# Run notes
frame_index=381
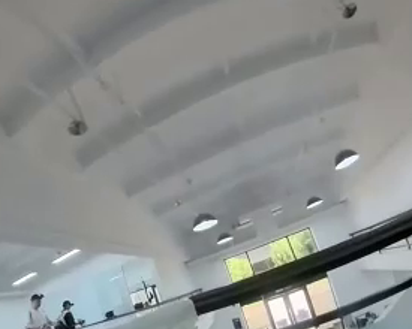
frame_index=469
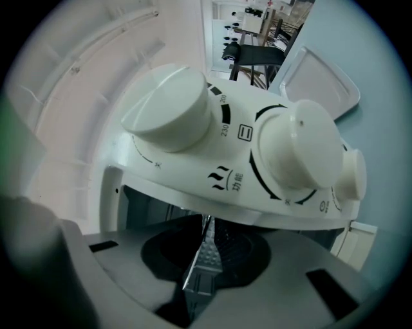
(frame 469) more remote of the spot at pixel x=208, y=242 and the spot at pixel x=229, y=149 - the spot at pixel x=208, y=242
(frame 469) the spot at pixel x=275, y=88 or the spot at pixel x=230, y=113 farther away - the spot at pixel x=275, y=88
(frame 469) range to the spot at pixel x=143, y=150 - 0.04 metres
